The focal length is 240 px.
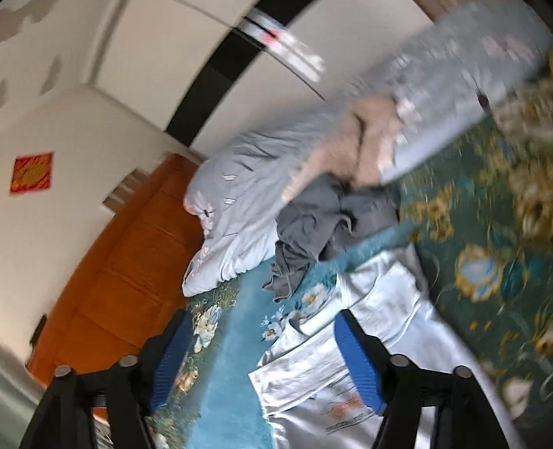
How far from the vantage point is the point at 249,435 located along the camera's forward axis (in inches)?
12.60

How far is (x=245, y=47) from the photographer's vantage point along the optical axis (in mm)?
1242

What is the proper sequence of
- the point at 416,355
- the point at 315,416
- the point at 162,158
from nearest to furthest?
the point at 416,355
the point at 315,416
the point at 162,158

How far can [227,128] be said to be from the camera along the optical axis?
1682 mm

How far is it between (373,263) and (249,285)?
44.8cm

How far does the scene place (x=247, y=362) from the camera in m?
0.494

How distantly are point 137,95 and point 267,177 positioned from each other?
152.1cm

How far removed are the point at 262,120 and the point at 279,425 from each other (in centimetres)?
169.5

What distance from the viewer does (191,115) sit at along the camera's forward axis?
164.4 centimetres

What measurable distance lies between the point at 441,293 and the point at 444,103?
0.413m

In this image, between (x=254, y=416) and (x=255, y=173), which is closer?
(x=254, y=416)

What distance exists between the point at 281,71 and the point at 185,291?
4.629 feet

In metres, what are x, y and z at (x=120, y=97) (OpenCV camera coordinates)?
(-1.285, -1.129, 1.533)

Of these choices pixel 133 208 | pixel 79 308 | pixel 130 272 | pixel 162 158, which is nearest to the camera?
pixel 79 308

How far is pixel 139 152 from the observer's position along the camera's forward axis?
1.539m

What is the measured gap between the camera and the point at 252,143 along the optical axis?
1055mm

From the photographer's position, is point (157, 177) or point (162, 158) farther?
point (162, 158)

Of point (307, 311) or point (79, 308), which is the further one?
point (79, 308)

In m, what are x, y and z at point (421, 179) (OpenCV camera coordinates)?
(0.289, -0.097, 0.413)

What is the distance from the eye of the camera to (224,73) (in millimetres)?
1385

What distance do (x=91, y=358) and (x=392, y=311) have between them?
1114 mm

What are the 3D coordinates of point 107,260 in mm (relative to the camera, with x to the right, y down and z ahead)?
(-823, 157, 962)

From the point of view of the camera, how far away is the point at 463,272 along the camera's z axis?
0.810ft
